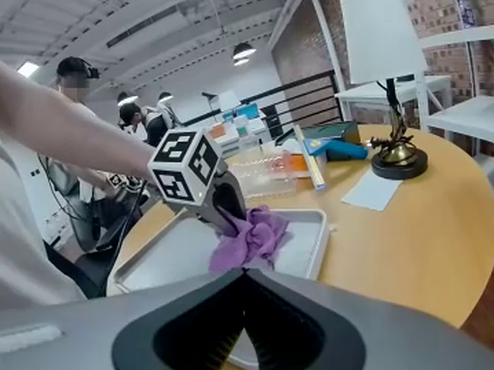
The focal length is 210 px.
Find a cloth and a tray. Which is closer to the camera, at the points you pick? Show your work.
Cloth: at (253, 235), depth ≈ 34.7 cm
Tray: at (161, 256), depth ≈ 41.8 cm
Comparison: 34.7 < 41.8
Closer to the camera: cloth
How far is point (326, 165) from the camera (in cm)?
57.2
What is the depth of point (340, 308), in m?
0.066
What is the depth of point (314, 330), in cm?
5.9
